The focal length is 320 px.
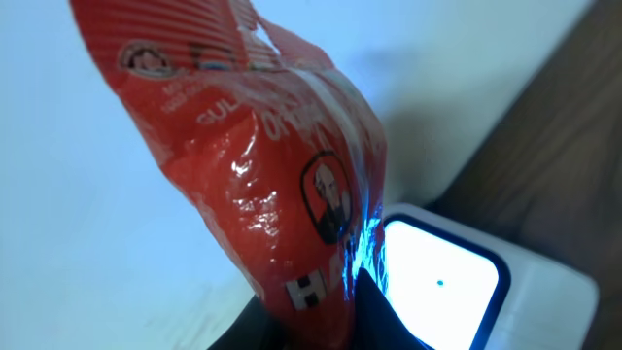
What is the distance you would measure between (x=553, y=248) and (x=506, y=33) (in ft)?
0.543

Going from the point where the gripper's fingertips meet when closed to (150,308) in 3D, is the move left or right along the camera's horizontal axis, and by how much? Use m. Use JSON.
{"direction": "left", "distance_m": 0.135}

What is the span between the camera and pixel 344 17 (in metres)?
0.202

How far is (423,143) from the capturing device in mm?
267

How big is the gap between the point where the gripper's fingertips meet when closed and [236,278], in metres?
0.194

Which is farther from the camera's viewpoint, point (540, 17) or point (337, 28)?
point (540, 17)

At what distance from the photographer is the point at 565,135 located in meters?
0.235

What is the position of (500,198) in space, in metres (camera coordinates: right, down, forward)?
(0.152, 0.019, 0.256)

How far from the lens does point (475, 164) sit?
28.3 centimetres

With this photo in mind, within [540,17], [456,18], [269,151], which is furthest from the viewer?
[540,17]

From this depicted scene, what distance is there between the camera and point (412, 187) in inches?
11.27

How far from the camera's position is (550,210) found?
0.225 m

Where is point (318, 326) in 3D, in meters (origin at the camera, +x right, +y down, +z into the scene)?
(0.001, 0.030, 0.063)

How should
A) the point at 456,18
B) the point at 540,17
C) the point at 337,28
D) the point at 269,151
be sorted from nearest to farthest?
1. the point at 269,151
2. the point at 337,28
3. the point at 456,18
4. the point at 540,17

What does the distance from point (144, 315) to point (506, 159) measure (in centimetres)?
33.0

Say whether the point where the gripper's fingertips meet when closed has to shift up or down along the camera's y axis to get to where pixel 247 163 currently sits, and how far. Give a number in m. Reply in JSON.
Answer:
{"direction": "up", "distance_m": 0.036}

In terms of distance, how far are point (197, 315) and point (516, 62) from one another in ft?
1.139

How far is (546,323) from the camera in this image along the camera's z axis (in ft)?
0.542

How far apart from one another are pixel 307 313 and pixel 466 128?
0.265 meters

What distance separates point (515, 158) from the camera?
25.7 centimetres

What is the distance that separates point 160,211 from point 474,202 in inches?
10.07

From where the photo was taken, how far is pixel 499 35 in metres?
0.244

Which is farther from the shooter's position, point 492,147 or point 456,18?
point 492,147

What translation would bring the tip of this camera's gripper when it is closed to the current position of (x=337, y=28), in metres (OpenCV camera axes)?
(0.017, -0.128, 0.108)

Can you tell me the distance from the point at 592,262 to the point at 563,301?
0.171 feet

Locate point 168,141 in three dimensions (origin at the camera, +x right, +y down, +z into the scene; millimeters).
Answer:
(-24, -6, 52)
